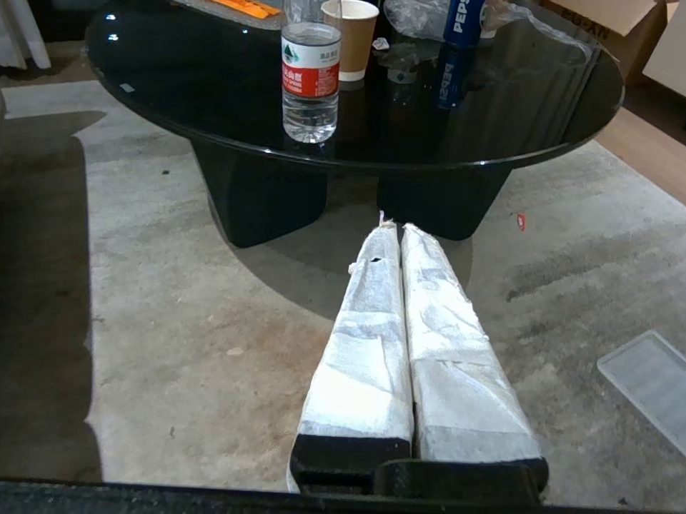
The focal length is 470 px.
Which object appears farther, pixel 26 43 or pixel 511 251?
pixel 26 43

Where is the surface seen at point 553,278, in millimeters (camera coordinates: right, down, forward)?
(472, 49, 1023)

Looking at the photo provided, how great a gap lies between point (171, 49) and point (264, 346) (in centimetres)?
51.8

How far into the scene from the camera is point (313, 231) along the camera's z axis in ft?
3.532

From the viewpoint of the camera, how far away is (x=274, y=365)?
0.826 meters

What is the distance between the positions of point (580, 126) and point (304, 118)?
402 millimetres

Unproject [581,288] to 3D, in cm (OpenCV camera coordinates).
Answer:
(52.8, 7.1, 100.7)

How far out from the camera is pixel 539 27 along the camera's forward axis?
2.683ft

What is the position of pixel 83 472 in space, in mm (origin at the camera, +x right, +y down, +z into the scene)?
(-382, 319, 680)

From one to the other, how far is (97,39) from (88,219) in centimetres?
45.9

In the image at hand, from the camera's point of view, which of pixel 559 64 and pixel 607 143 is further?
pixel 607 143

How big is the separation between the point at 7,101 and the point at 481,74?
1400 millimetres

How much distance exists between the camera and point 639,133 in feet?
5.094

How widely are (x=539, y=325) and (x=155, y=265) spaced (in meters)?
0.801

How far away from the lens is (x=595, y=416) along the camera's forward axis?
2.592ft

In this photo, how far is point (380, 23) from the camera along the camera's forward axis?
33.29 inches

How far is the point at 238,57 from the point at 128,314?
1.674 ft

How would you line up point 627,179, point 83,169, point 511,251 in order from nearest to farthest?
point 511,251 → point 83,169 → point 627,179

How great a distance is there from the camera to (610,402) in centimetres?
81.2

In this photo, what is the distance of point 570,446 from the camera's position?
0.750 metres

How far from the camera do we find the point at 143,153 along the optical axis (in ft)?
4.109

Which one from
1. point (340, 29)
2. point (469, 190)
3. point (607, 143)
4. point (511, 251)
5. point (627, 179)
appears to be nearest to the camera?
point (340, 29)

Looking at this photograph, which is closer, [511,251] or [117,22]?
[117,22]
